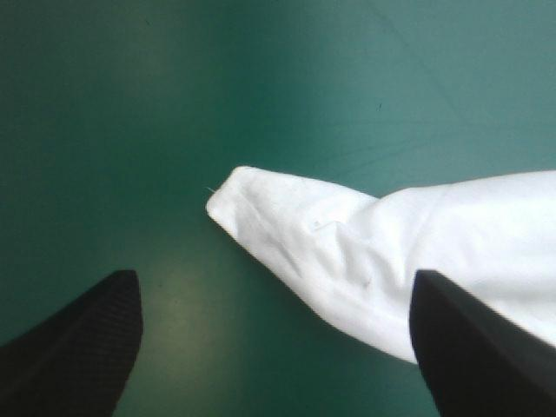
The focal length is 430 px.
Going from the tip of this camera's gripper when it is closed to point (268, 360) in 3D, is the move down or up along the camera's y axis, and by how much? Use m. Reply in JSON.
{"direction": "down", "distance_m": 0.077}

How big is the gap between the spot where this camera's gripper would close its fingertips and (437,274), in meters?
0.04

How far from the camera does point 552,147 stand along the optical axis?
24.7 centimetres

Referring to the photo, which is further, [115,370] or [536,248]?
[536,248]

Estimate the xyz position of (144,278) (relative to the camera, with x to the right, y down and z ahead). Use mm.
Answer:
(-87, 61, 289)

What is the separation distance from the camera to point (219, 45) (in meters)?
0.29

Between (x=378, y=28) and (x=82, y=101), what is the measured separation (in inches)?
8.12

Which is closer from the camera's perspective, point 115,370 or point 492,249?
point 115,370

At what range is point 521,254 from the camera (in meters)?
0.24

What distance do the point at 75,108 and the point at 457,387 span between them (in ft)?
0.97

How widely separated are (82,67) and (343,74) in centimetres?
18.3

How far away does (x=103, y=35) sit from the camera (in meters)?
0.30

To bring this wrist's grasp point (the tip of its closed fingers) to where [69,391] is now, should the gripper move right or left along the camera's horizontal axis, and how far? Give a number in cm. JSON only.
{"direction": "left", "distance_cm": 4.0}

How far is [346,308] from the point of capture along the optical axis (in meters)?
0.24

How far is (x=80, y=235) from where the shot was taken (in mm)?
300

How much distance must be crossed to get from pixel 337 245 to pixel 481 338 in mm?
164

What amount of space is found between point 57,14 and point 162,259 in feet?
0.62

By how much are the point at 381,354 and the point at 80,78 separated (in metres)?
0.27

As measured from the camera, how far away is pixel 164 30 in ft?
0.97

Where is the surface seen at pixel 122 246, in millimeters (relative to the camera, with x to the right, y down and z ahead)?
(-103, 40, 293)

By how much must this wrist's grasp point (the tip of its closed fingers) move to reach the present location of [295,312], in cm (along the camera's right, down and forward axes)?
(1.2, 4.7, 14.9)

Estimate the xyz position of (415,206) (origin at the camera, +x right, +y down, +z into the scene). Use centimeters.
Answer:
(8.3, 1.1, 25.2)

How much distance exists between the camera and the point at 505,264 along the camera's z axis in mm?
243

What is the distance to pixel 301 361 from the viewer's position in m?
0.27

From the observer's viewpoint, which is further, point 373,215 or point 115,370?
point 373,215
